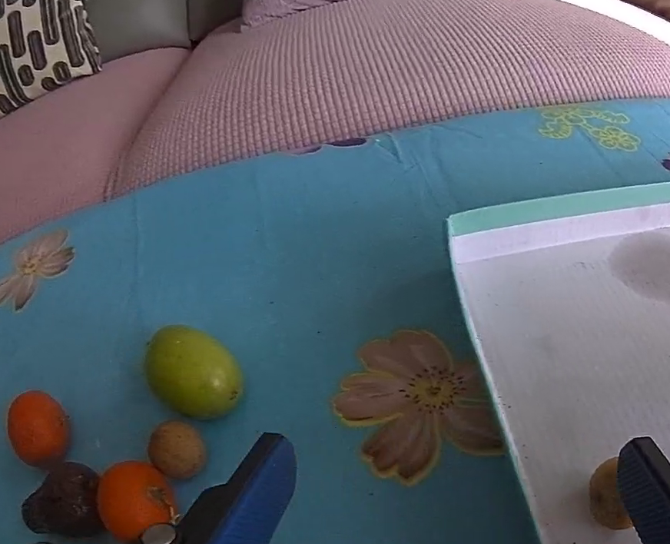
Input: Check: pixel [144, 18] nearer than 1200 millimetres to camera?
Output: yes
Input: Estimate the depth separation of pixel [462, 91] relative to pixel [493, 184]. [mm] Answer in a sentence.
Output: Depth difference is 113 millimetres.
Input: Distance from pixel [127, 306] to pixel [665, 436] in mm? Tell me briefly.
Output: About 289 millimetres apart.
